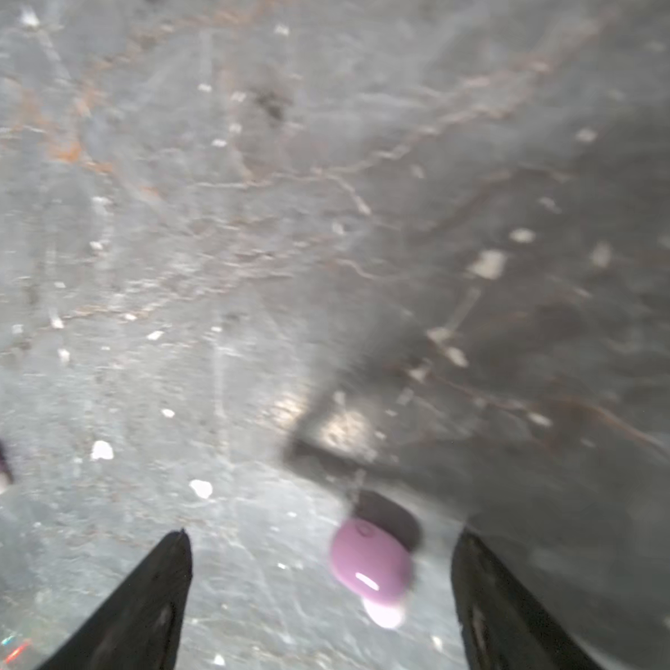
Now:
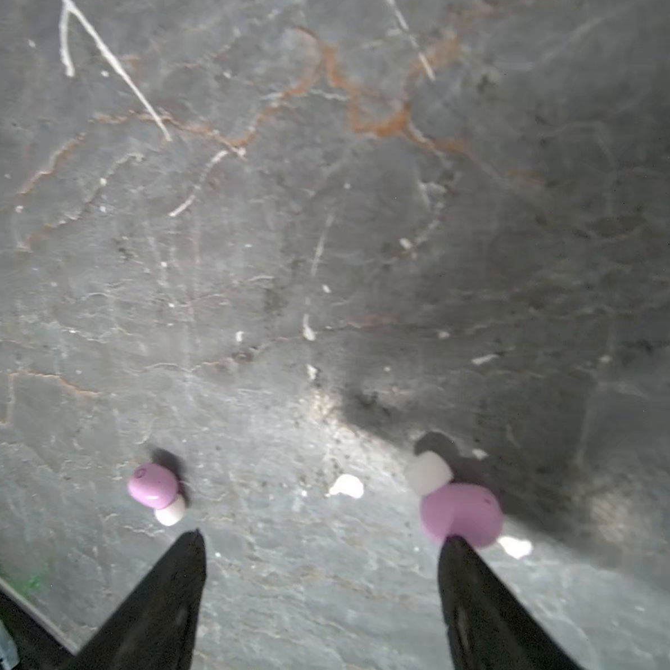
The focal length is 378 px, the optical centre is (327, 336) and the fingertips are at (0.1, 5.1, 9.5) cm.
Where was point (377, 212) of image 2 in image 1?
[77, 221]
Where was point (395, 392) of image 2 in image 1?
[114, 367]
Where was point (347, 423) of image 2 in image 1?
[92, 397]
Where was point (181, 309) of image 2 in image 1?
out of view
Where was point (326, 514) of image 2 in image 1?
[94, 476]
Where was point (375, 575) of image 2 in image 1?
[132, 526]
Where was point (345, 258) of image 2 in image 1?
[66, 259]
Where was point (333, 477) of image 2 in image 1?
[92, 444]
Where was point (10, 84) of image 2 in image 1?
out of view
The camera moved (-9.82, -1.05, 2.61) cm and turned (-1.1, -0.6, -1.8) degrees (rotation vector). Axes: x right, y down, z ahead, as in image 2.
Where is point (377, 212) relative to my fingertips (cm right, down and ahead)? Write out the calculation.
In image 1: (77, 221)
Lens distortion: small
Without the rotation = (77, 221) rotated by (1.1, 0.6, 1.8) degrees = (85, 206)
Parallax in x = 85 - 377 = -292 px
Pixels from centre = 85 - 327 = -242 px
Depth = (focal length * move right - pixels from centre * move ahead) / parallax = (378 * (-9.82) - (-242) * 2.61) / (-292) = (-3711.96 - (-631.62)) / (-292) = -3080.34 / (-292) = 10.5 cm
Right of the camera: about 1.4 cm
Down from the camera: about -3.2 cm
Offset = (right, down, depth) - fingertips = (1.4, -3.2, 10.5) - (0.1, 5.1, 9.5) = (1.3, -8.3, 1.0) cm
Would closing now pinch that exact spot? no
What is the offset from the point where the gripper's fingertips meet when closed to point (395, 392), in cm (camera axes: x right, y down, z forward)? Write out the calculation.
In image 1: (114, 367)
Lens distortion: small
Without the rotation = (114, 367) rotated by (1.1, 0.6, 1.8) degrees = (119, 353)
Parallax in x = 119 - 395 = -276 px
Pixels from centre = 119 - 327 = -208 px
Depth = (focal length * move right - pixels from centre * move ahead) / parallax = (378 * (-9.82) - (-208) * 2.61) / (-276) = (-3711.96 - (-542.88)) / (-276) = -3169.08 / (-276) = 11.5 cm
Right of the camera = (x - centre x) * depth / focal length = (395 - 327) * 11.5 / 378 = 2.1 cm
Down from the camera = (y - centre y) * depth / focal length = (392 - 336) * 11.5 / 378 = 1.7 cm
Offset = (right, down, depth) - fingertips = (2.1, 1.7, 11.5) - (0.1, 5.1, 9.5) = (2.0, -3.4, 2.0) cm
Would closing now pinch that exact spot? no
